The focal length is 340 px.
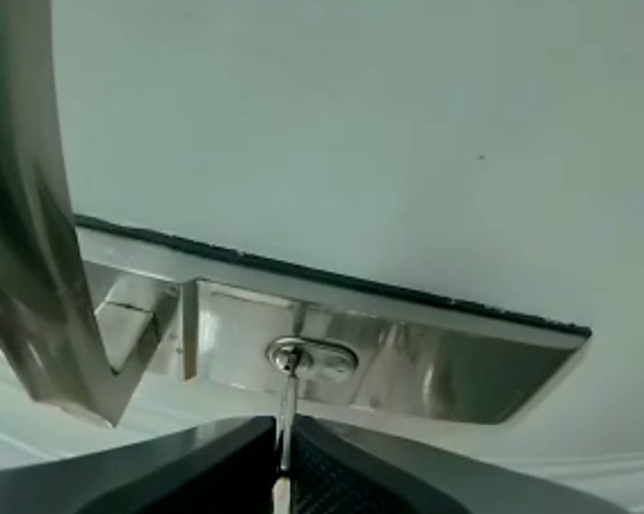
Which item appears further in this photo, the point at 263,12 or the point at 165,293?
the point at 165,293

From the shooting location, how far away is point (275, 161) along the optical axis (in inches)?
4.48

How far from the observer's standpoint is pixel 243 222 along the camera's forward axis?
0.124 meters

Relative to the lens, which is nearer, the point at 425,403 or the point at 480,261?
the point at 480,261

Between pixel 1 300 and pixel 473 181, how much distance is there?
0.490ft

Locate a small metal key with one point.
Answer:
[284, 407]

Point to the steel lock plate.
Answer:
(393,366)

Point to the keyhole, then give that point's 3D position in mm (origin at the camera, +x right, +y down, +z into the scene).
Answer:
(307,357), at (-6, 44, 148)

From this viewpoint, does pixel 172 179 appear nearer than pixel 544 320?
Yes

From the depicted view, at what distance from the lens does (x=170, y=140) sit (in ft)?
0.363

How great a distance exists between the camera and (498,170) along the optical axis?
11.1 centimetres

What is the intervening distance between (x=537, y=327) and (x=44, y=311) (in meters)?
0.188

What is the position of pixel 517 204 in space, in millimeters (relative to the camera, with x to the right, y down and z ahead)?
(70, -19, 117)

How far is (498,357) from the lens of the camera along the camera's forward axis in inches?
5.68

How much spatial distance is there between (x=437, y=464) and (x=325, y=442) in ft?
0.100

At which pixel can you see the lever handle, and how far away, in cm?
[3,220], 6.2 cm

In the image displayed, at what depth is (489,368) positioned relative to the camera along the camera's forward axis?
0.487 ft

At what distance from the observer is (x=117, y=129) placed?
0.358ft

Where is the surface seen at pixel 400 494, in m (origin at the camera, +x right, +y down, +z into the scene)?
(0.017, 0.049, 0.063)

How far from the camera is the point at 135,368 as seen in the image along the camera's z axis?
0.127 meters

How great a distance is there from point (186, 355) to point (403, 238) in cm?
10.6
